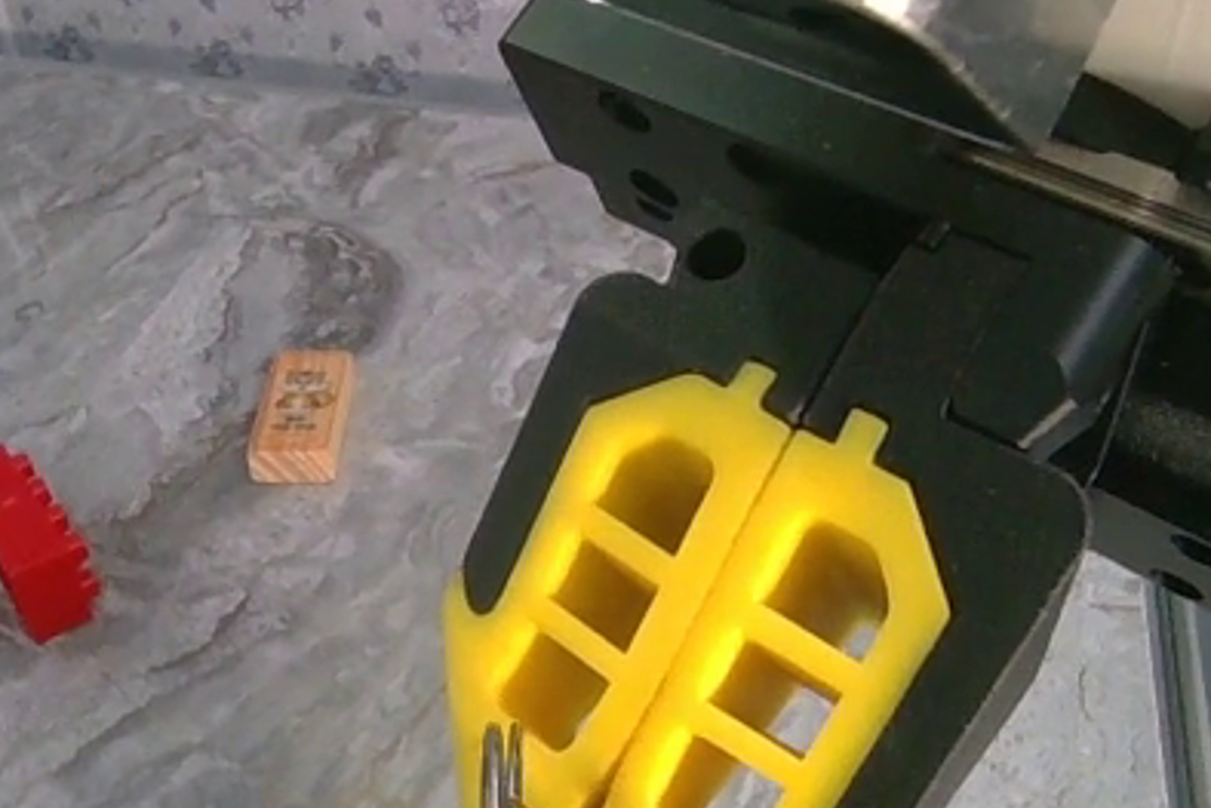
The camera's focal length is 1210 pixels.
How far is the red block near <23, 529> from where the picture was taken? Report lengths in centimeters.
I'd estimate 36.8 centimeters.
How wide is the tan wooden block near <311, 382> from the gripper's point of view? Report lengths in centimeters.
I'd say 3.3 centimeters.
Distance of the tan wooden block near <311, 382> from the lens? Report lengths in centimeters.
That's 44.7 centimeters.
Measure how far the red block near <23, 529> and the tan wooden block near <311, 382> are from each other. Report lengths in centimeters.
About 12.1 centimeters.
